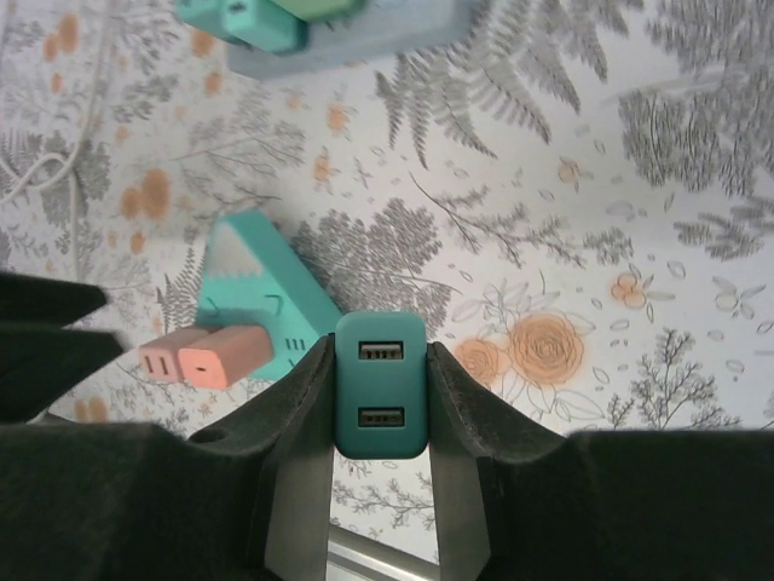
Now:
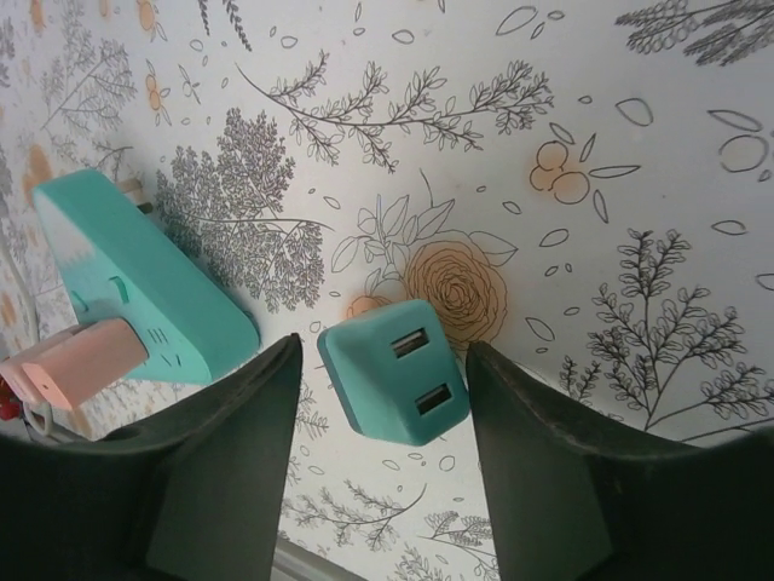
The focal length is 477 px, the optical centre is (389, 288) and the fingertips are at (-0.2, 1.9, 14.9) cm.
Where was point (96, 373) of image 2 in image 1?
[243, 366]
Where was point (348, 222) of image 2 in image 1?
[476, 291]
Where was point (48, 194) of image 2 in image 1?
[232, 223]
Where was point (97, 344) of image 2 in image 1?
[249, 343]
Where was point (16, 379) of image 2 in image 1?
[166, 360]
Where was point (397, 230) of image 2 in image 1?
[513, 303]
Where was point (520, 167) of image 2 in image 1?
[606, 283]
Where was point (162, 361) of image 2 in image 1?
[287, 363]
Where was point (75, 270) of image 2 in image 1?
[226, 283]
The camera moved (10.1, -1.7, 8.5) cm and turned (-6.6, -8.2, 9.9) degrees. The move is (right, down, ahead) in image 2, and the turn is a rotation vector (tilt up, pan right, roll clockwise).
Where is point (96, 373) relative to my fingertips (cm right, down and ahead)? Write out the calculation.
Same point in image 1: (243, 366)
Lens distortion: small
Corrected for the turn = (243, 366) rotated by (6.6, 8.2, -9.9) degrees = (326, 326)
Disparity in x = 326 - 96 = 230 px
Pixels from centre = 326 - 389 = -63 px
Depth = (focal length * move right - pixels from centre * move ahead) / disparity = (477 * 10.1 - (-63) * 8.5) / 230 = (4817.7 - (-535.5)) / 230 = 5353.2 / 230 = 23.3 cm
Right of the camera ≈ -14.5 cm
Down from the camera ≈ 4.2 cm
Offset = (right, down, depth) - fingertips = (-14.5, 4.2, 23.3) - (-0.2, 1.9, 14.9) = (-14.3, 2.3, 8.4) cm
Between the fingers? no
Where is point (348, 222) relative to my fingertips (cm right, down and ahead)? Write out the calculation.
Same point in image 1: (476, 291)
Lens distortion: small
Corrected for the turn = (476, 291) rotated by (6.6, 8.2, -9.9) degrees = (544, 213)
Disparity in x = 544 - 348 = 196 px
Pixels from centre = 544 - 389 = 155 px
Depth = (focal length * move right - pixels from centre * move ahead) / disparity = (477 * 10.1 - 155 * 8.5) / 196 = (4817.7 - 1317.5) / 196 = 3500.2 / 196 = 17.9 cm
Right of the camera = (x - centre x) * depth / focal length = (348 - 389) * 17.9 / 477 = -1.5 cm
Down from the camera = (y - centre y) * depth / focal length = (222 - 288) * 17.9 / 477 = -2.5 cm
Offset = (right, down, depth) - fingertips = (-1.5, -2.5, 17.9) - (-0.2, 1.9, 14.9) = (-1.3, -4.4, 3.0) cm
Between the fingers? no
